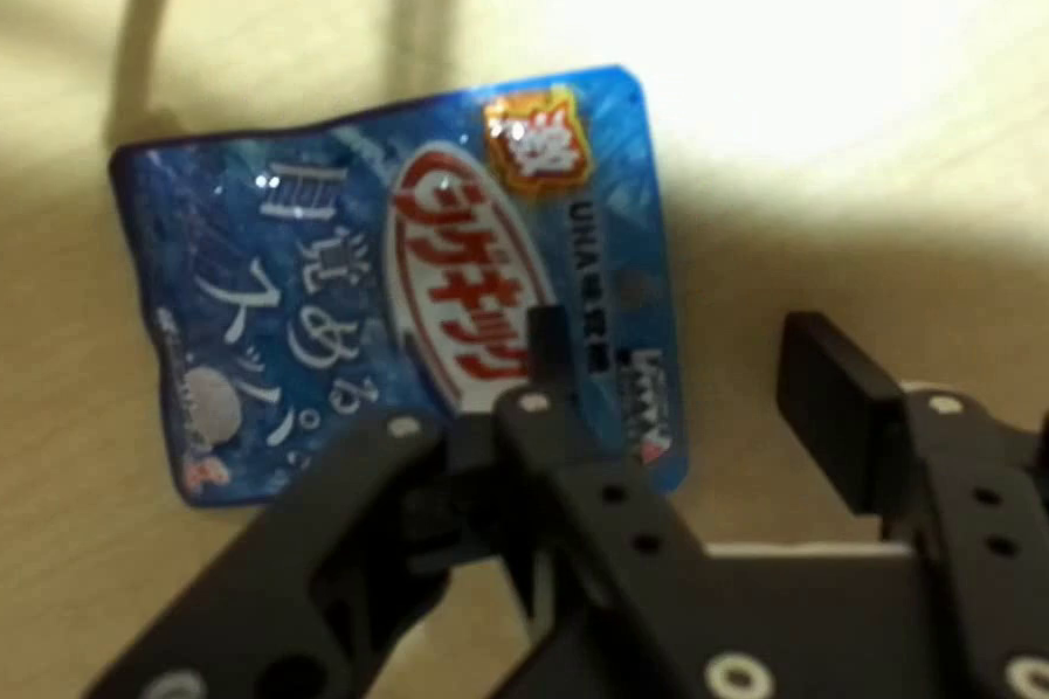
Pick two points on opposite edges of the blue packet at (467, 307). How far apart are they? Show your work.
Real size ≈ 11.5 cm
Opposite edges: (158, 358), (668, 274)
Apparent size = sqrt((668 - 158)^2 + (358 - 274)^2) = 517 px
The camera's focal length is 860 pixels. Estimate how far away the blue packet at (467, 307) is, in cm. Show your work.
Distance from the camera = focal length * real size / apparent size = 860 * 11.5 / 517 = 19.1 cm
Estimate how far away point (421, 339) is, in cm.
18.3
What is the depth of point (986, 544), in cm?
8.9
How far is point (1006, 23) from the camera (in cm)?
15.8
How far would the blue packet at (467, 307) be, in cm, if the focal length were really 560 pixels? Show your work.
Distance from the camera = focal length * real size / apparent size = 560 * 11.5 / 517 = 12.5 cm
